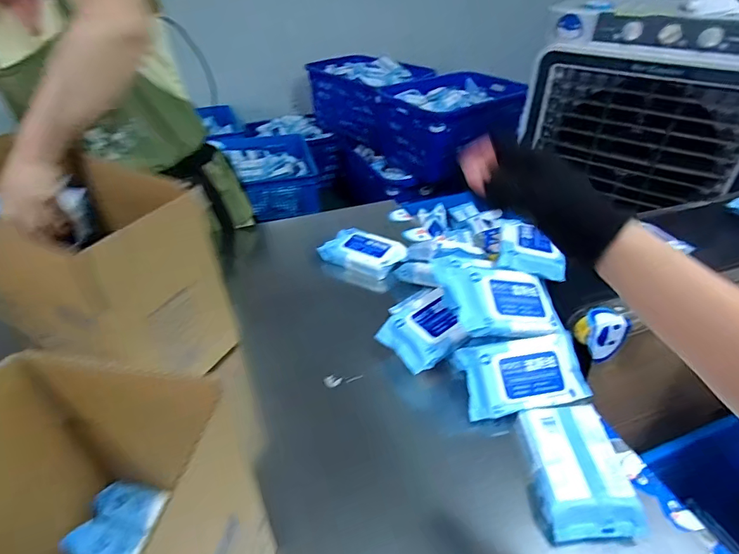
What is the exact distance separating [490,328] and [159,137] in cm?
75.0

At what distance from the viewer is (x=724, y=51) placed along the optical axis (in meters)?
1.16

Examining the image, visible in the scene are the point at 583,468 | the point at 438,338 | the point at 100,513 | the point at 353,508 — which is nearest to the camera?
the point at 100,513

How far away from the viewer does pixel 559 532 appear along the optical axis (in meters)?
0.49

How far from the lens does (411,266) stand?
0.81 metres

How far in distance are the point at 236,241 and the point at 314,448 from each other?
2.003ft

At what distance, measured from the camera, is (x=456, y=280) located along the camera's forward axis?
0.63 meters

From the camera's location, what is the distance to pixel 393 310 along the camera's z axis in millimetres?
779

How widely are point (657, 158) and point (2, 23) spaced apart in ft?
5.60

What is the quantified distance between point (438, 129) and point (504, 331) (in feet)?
5.54

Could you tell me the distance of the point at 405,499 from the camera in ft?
1.97

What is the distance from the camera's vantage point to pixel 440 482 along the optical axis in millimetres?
606

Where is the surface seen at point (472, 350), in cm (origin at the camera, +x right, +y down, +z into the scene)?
(15.4, 11.1, 63.6)

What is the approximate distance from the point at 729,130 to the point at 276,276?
1453mm

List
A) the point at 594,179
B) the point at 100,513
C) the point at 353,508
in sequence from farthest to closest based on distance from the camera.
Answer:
the point at 594,179, the point at 353,508, the point at 100,513

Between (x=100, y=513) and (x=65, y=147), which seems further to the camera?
(x=65, y=147)

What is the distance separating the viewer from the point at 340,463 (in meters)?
0.64

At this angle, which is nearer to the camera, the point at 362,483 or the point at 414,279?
the point at 362,483

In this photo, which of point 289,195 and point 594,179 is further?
point 289,195

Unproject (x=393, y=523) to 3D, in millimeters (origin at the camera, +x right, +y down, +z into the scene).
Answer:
(34, 339, 584)

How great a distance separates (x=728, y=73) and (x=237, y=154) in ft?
6.99

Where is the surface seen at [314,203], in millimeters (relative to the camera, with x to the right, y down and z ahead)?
(-286, -381, 2215)

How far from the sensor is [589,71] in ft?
4.53
